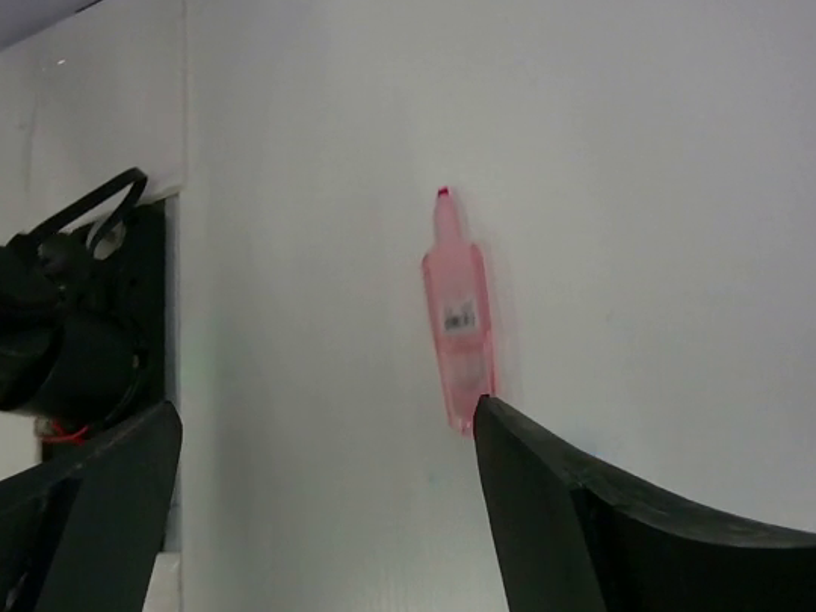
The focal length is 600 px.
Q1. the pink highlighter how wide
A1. roughly 1.1 inches

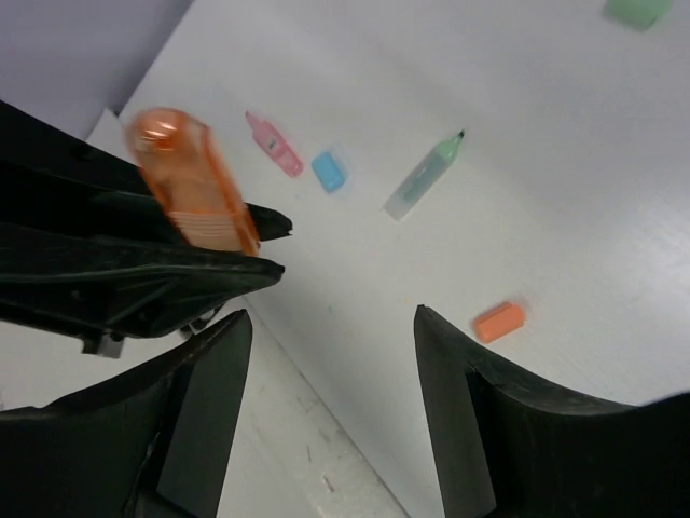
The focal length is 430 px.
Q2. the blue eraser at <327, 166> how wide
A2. roughly 1.1 inches

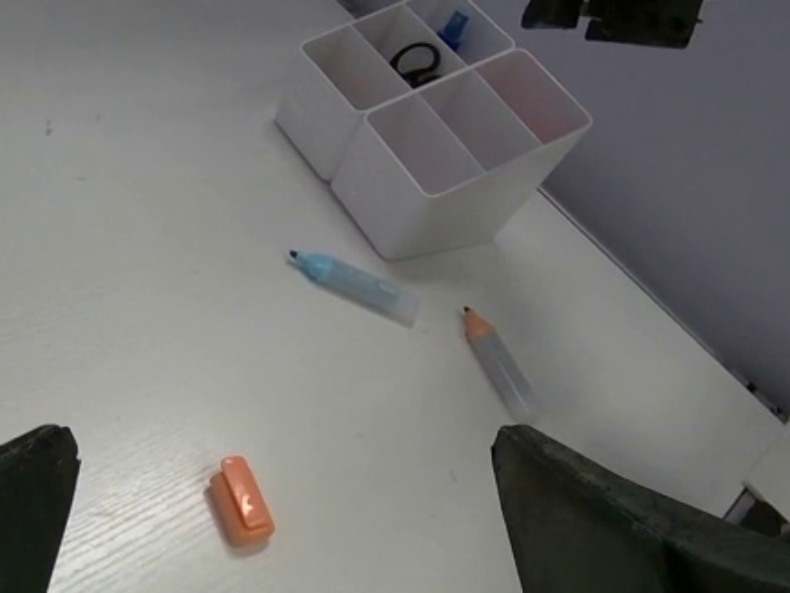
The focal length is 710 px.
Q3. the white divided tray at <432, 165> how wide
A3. roughly 8.5 inches

